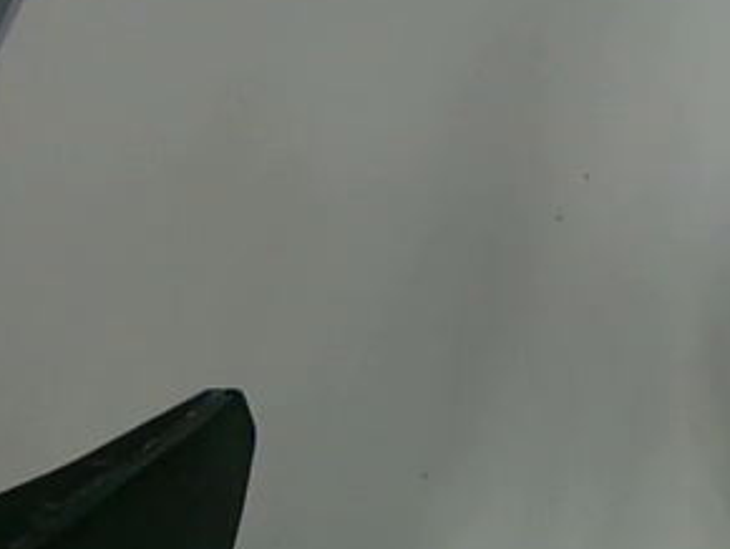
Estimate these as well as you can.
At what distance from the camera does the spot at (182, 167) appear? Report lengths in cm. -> 44.6
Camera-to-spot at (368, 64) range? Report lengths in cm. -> 46.0
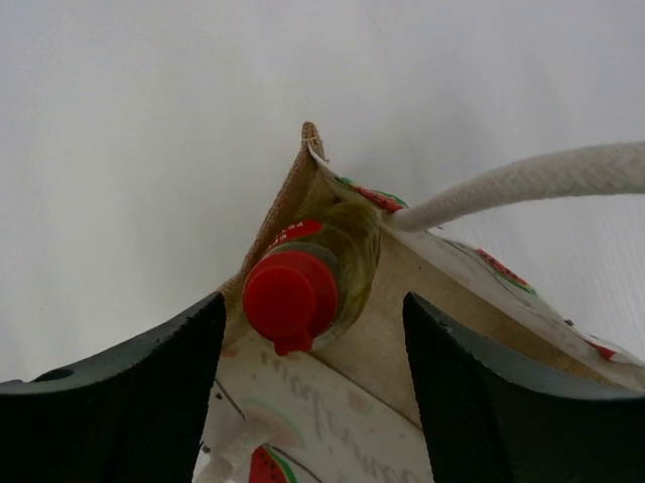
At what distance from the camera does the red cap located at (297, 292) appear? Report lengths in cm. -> 10.8
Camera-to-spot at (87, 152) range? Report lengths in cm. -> 34.1
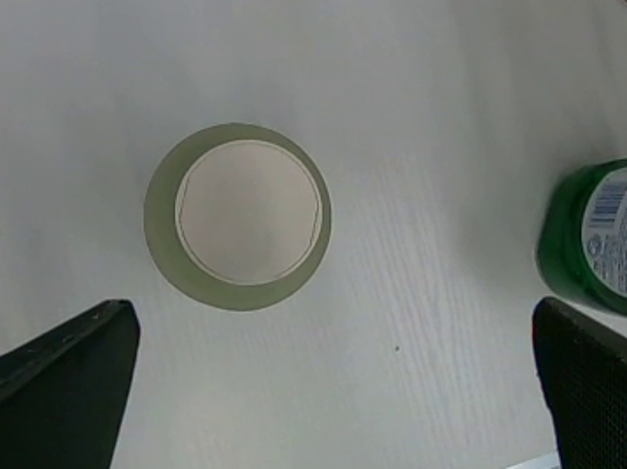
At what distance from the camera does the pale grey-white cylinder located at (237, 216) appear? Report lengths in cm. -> 21.5
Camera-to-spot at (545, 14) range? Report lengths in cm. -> 41.3
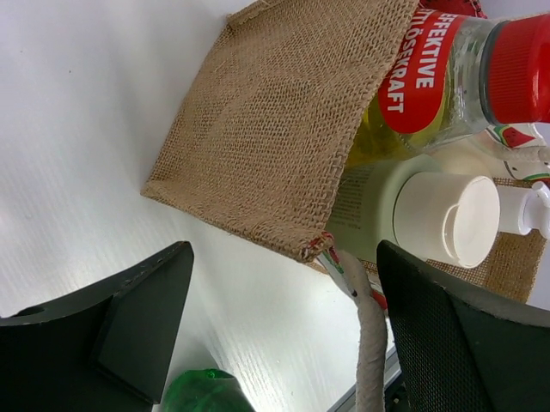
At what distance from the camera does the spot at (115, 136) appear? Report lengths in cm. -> 19.6
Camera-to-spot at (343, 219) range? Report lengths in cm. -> 18.4
